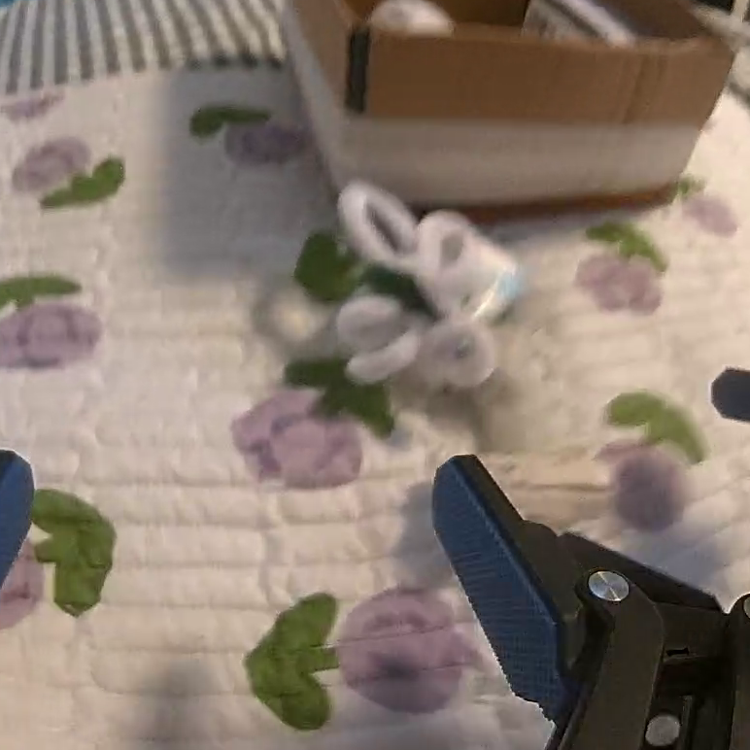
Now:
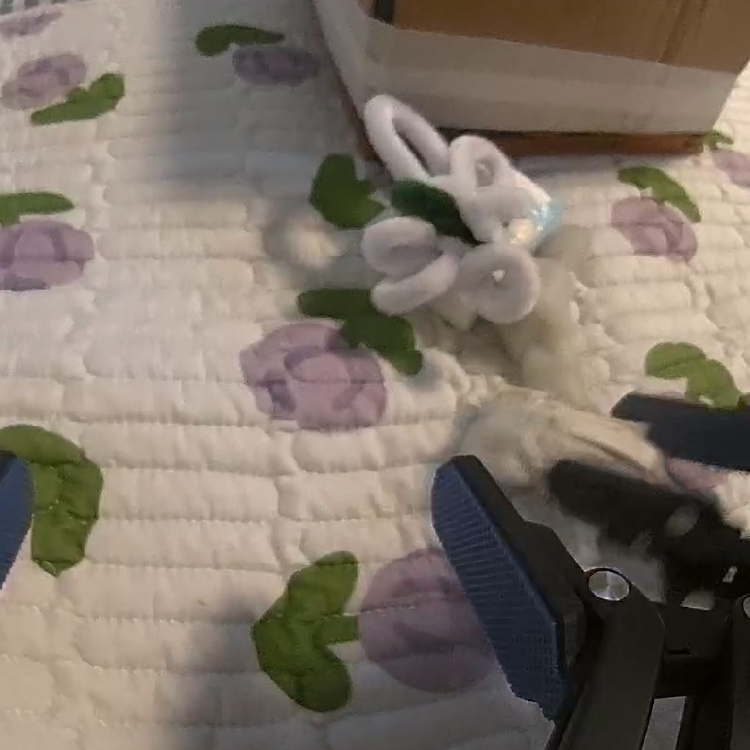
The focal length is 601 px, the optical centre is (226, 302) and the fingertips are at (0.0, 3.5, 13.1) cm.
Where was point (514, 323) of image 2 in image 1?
[475, 387]
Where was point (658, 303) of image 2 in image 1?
[620, 356]
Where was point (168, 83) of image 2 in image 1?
[164, 166]
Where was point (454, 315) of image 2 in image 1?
[427, 378]
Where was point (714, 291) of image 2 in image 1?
[678, 339]
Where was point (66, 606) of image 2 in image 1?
[85, 641]
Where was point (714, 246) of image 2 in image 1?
[680, 294]
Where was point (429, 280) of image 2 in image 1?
[396, 353]
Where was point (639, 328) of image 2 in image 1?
[601, 381]
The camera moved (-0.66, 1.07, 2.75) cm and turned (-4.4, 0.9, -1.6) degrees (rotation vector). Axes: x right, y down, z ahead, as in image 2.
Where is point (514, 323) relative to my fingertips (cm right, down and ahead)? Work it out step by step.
In image 1: (475, 387)
Lens distortion: too large to triangulate
Depth by eye ~ 18.9 cm
Right of the camera ~ 9.9 cm
Down from the camera ~ 0.7 cm
Offset = (right, down, depth) - fingertips = (9.9, 0.7, 18.9) - (0.0, 3.5, 13.1) = (9.9, -2.8, 5.8) cm
If I closed now, would that point be between the fingertips? no
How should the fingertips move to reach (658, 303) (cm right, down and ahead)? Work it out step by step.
In image 1: (620, 356)
Lens distortion: too large to triangulate
Depth by eye ~ 19.9 cm
Right of the camera ~ 17.7 cm
Down from the camera ~ 0.0 cm
Offset = (right, down, depth) - fingertips = (17.7, 0.0, 19.9) - (0.0, 3.5, 13.1) = (17.7, -3.5, 6.8) cm
If I closed now, would that point be between the fingertips? no
